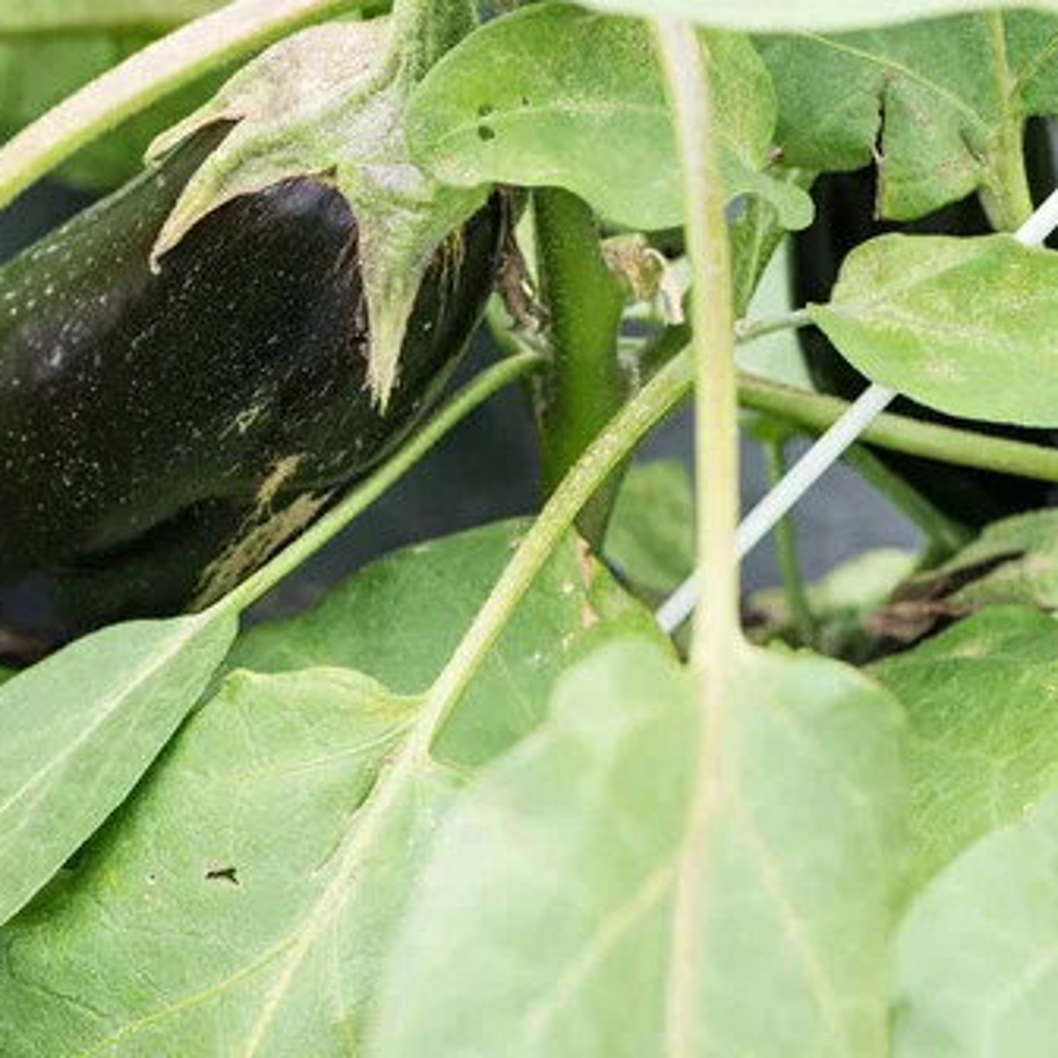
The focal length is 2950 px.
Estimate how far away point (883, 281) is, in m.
0.55
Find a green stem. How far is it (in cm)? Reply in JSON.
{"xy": [710, 341], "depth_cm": 48.1}
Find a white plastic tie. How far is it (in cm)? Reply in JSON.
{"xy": [1024, 234], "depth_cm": 58.1}
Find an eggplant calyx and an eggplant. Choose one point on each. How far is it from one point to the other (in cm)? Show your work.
Eggplant calyx: pixel (344, 149), depth ≈ 58.8 cm
Eggplant: pixel (149, 410), depth ≈ 62.4 cm
Offset across the image ≈ 6.6 cm
Depth offset = 62.4 - 58.8 = 3.6 cm
Distance = √(offset across the image² + depth offset²) = √(6.6² + 3.6²) = 7.5 cm
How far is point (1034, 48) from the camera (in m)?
0.61
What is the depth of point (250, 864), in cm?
54.8
